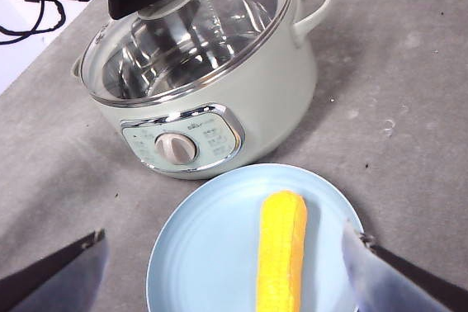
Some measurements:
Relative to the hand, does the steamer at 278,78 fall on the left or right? right
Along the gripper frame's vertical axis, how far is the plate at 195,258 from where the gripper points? 14.6 cm down
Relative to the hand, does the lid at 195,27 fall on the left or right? left
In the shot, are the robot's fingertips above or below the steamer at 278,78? below
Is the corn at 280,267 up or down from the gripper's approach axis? down
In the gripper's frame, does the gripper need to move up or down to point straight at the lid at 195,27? up
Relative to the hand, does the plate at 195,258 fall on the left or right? left
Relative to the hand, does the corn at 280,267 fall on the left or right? right
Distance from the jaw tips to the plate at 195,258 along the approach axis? 19.5 cm
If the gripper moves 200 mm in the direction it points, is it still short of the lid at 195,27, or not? yes
